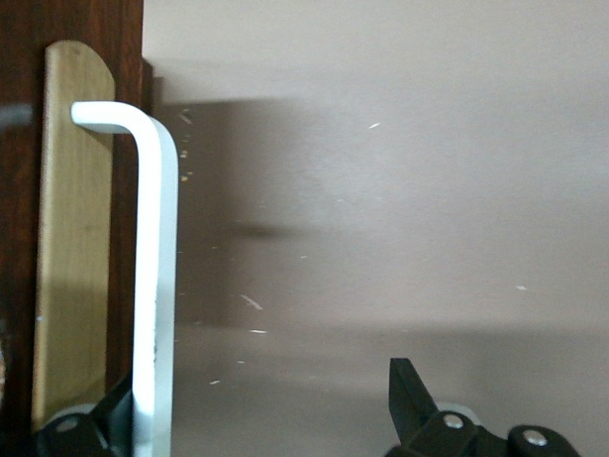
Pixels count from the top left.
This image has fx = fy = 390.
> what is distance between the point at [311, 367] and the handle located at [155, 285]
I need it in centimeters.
18.5 cm
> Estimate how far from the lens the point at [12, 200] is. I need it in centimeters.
10.6 cm
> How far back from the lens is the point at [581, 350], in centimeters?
23.8 cm
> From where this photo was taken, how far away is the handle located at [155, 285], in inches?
4.3 in
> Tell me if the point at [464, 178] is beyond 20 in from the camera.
no
